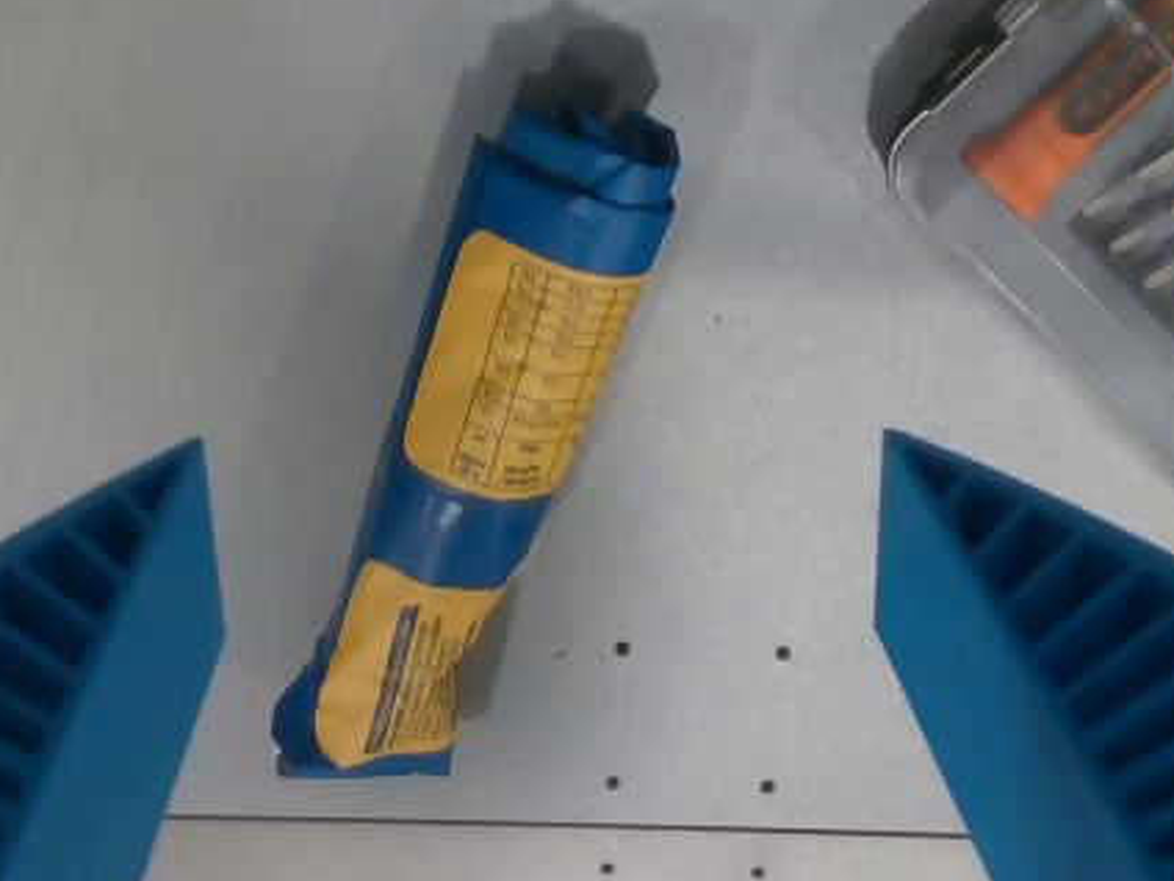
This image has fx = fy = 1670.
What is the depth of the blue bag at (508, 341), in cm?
34.2
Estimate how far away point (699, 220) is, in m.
0.330
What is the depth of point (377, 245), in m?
0.331
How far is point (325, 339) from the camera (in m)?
0.340
